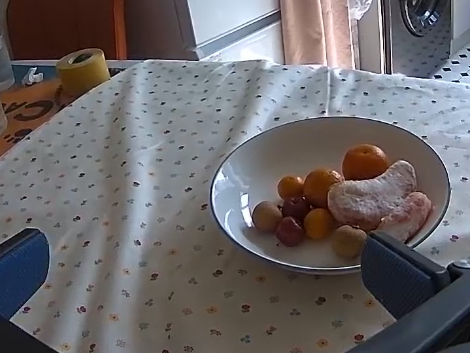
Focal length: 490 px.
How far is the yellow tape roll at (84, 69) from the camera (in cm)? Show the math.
Real size ~ 8.0 cm
Opposite edges: (60, 80), (106, 64)
Size in pixels = sqrt((106 - 60)**2 + (80 - 64)**2) = 49 px
Distance from the camera = focal length * real size / size in pixels = 490 * 8.0 / 49 = 80.0 cm
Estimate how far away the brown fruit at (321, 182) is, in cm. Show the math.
Real size ~ 3.4 cm
Opposite edges: (309, 202), (330, 169)
Size in pixels = sqrt((330 - 309)**2 + (202 - 169)**2) = 39 px
Distance from the camera = focal length * real size / size in pixels = 490 * 3.4 / 39 = 42.7 cm
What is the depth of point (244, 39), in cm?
137.7
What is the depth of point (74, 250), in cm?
43.5
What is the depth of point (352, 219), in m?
0.374
